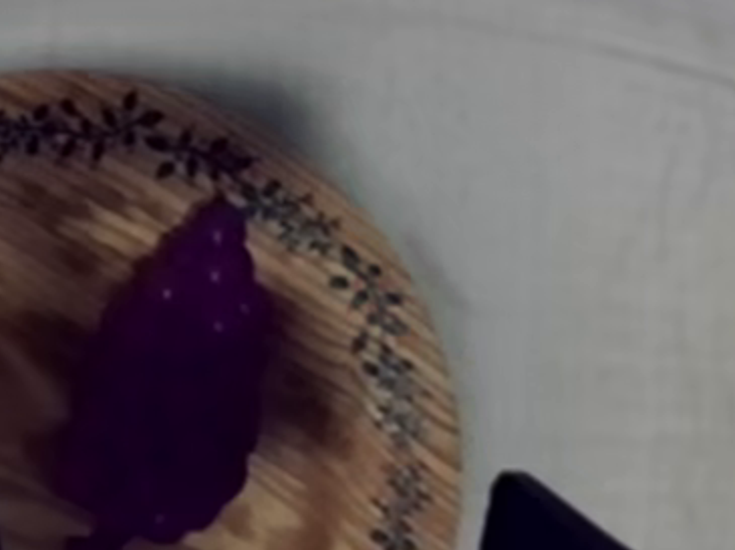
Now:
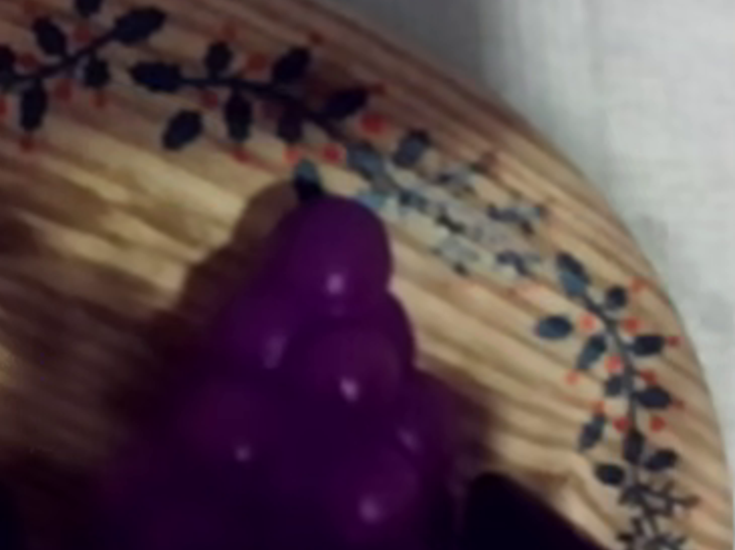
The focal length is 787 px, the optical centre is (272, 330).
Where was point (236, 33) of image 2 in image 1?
[195, 127]
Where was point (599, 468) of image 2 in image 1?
[364, 364]
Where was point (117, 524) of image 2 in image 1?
[112, 323]
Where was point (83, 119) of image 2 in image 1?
[120, 159]
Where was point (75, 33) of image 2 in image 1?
[121, 118]
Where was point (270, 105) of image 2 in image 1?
[207, 162]
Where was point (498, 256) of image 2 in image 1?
[310, 243]
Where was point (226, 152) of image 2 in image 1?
[184, 182]
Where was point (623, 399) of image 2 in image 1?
[378, 327]
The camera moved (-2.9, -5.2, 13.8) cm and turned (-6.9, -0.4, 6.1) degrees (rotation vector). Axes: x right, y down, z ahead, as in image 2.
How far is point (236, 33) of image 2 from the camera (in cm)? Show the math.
Same point in image 1: (195, 127)
Lens distortion: too large to triangulate
Depth by eye ≈ 12.1 cm
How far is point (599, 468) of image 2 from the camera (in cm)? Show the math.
Same point in image 1: (364, 364)
Lens distortion: too large to triangulate
Depth by eye ≈ 14.1 cm
